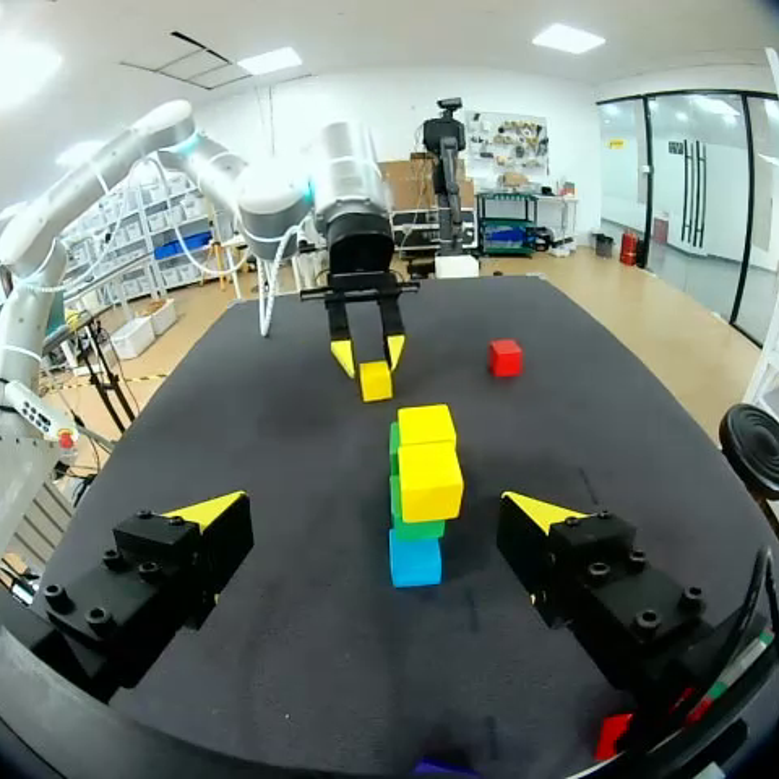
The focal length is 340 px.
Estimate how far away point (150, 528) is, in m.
0.06
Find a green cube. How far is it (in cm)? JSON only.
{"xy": [406, 531], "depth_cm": 18.7}
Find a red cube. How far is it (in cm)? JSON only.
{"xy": [503, 352], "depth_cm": 36.7}
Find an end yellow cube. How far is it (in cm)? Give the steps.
Position in the image: (426, 422)
Edges: (400, 425), (453, 425)
Size in pixels = 453 - 400 = 53 px
Real size ≈ 3.0 cm
Distance from the camera = focal length * real size / size in pixels = 340 * 3.0 / 53 = 19.2 cm
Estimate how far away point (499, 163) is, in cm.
363.2
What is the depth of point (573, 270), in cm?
318.4
